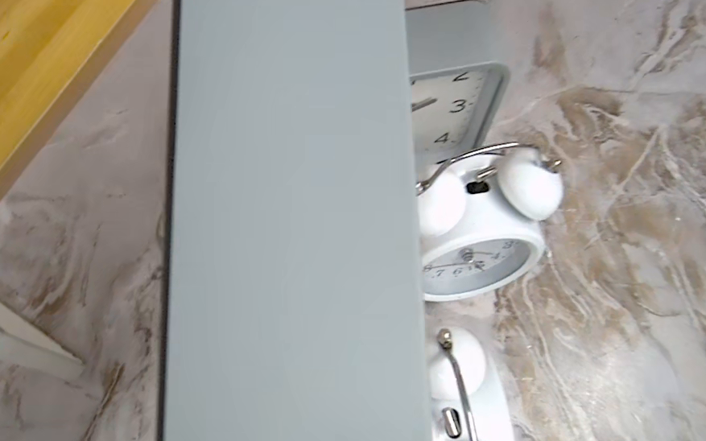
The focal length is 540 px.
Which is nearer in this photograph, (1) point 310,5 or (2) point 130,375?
(1) point 310,5

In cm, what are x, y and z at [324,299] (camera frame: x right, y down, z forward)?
(-0.5, 1.1, 8.0)

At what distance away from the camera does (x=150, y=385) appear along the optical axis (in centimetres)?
31.9

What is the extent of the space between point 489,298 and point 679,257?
0.131 m

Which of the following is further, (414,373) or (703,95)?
(703,95)

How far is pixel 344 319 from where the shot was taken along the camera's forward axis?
0.262 ft

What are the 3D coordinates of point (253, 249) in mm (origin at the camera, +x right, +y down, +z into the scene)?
(-16, 5, 81)

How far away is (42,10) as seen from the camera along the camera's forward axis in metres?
0.218

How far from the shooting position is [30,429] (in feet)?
0.994

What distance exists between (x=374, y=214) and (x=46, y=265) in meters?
0.331

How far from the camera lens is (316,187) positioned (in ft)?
0.280

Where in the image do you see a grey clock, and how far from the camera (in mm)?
(290, 275), 81 mm

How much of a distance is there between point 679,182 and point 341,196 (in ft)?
1.273

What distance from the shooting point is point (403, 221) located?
86 mm

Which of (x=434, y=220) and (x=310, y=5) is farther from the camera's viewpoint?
(x=434, y=220)

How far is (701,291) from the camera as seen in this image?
37.4 centimetres

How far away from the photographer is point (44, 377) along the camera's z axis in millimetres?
315

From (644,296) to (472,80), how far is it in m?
0.182
